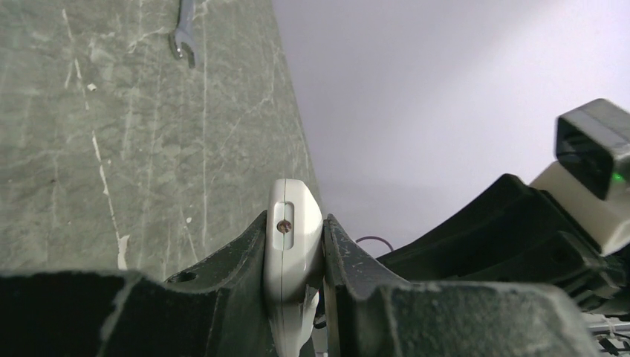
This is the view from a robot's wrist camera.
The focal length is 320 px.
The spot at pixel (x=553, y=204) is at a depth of 20 centimetres.
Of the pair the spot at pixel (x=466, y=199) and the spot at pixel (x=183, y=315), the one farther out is the spot at pixel (x=466, y=199).
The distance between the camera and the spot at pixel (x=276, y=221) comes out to 11 centimetres.
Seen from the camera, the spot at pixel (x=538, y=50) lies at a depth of 71 centimetres.
